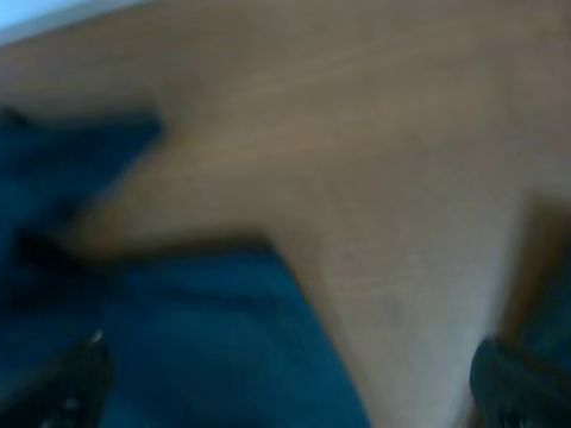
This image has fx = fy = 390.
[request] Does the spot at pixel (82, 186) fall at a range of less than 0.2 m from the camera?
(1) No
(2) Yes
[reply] 1
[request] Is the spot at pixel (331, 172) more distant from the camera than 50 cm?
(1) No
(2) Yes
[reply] 1
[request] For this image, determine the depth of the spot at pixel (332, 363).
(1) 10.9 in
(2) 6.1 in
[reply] 1
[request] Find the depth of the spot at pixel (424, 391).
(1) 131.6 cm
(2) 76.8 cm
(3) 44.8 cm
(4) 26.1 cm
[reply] 4
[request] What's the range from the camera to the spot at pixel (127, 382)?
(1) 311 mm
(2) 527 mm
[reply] 1
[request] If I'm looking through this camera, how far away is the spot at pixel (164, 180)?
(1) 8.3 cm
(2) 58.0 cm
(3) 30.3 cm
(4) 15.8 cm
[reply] 3
